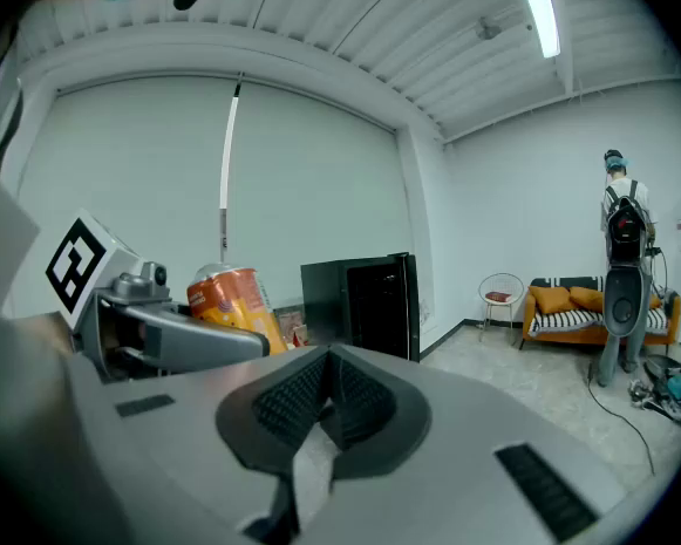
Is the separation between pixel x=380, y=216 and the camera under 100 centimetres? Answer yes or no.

no

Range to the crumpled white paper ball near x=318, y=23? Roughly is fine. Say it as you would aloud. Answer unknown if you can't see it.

unknown

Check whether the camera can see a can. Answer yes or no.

yes

